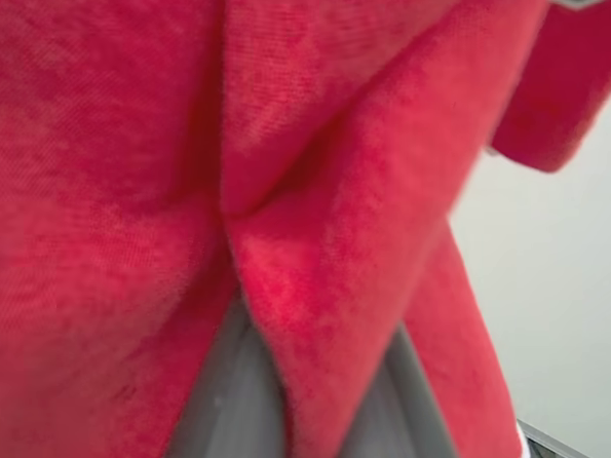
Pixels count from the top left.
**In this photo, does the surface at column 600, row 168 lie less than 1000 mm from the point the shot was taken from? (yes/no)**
Yes

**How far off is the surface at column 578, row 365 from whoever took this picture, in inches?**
Roughly 25.1 in

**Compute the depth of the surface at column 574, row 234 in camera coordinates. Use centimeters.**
Roughly 57.8 cm

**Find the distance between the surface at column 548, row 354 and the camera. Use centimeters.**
Roughly 65.5 cm

